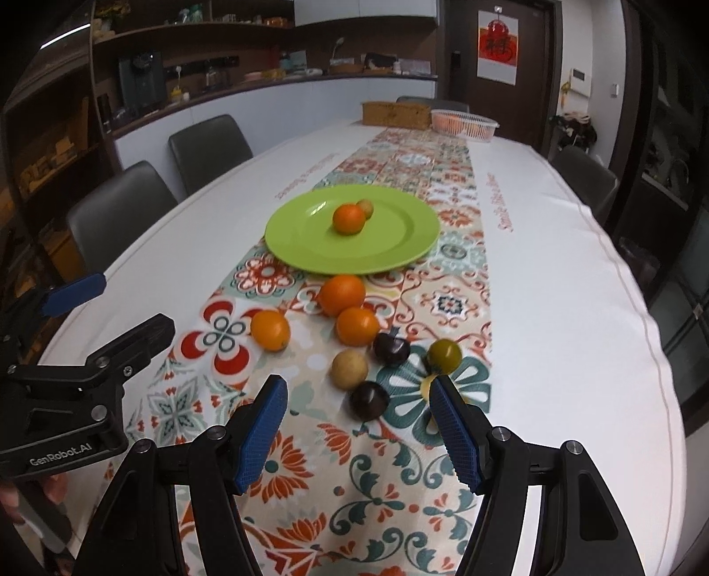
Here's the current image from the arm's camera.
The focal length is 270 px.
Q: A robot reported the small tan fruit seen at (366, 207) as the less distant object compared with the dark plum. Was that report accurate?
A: no
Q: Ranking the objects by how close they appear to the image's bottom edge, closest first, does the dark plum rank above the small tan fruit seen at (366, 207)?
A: yes
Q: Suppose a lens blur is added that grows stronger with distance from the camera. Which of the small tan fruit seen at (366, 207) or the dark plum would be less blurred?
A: the dark plum
